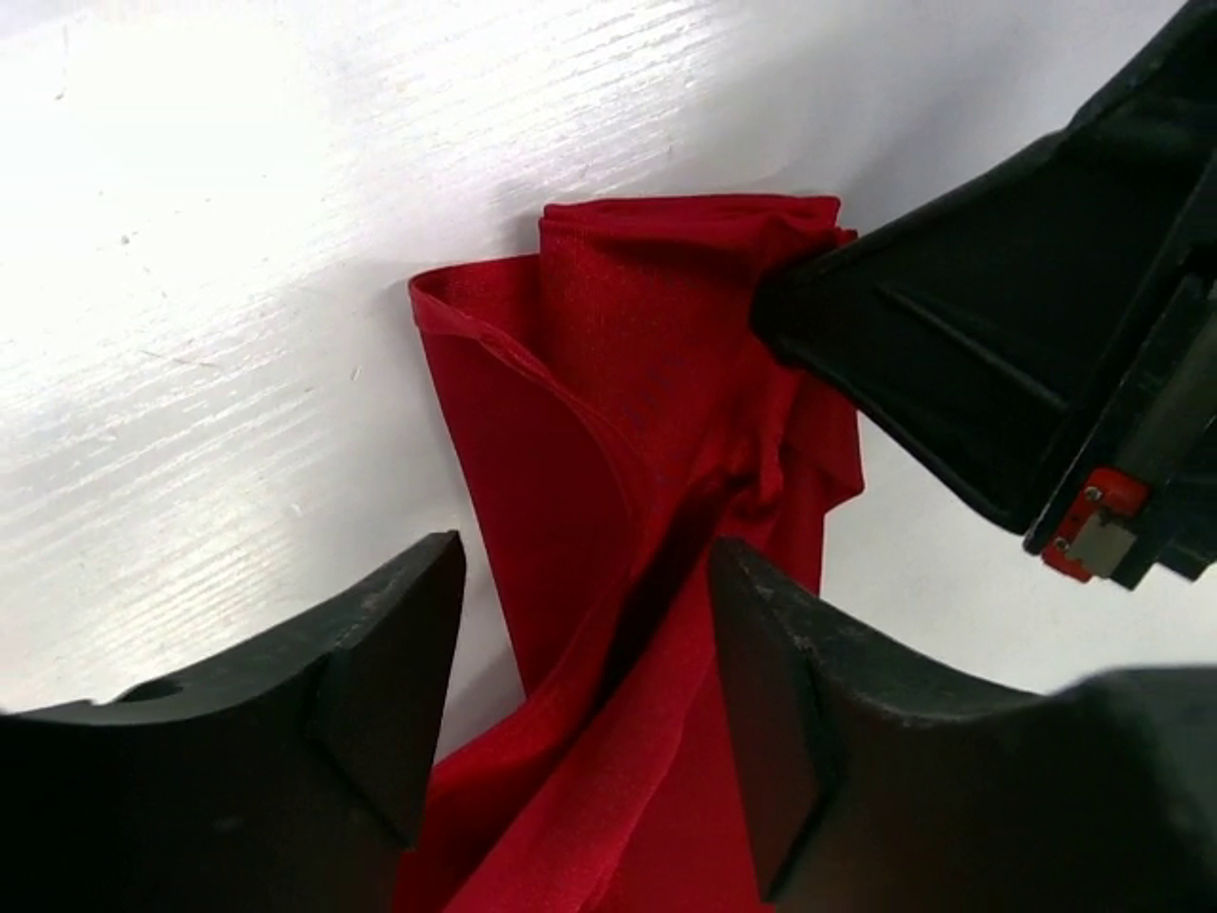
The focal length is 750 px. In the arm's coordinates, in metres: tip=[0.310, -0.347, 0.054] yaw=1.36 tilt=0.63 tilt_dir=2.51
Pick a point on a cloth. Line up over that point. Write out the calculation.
Cloth: at (628, 428)
Where the gripper would land: (555, 501)
Error right in the image ~ 0.017 m
Error up in the image ~ 0.017 m
Image right, in the arm's axes = (cos(yaw), sin(yaw)) = (cos(1.36), sin(1.36)) = (0.209, 0.978)
Image up, in the arm's axes = (-sin(yaw), cos(yaw)) = (-0.978, 0.209)
Move = error right * image right + error up * image up = 0.017 * (0.209, 0.978) + 0.017 * (-0.978, 0.209) = (-0.013, 0.020) m
Goal = tip + move = (0.310, -0.347) + (-0.013, 0.020) = (0.297, -0.327) m
Length of the move = sqrt((-0.013)**2 + 0.020**2) = 0.024 m
Lined up already (within 0.02 m)? 0.024 >= 0.02, so no
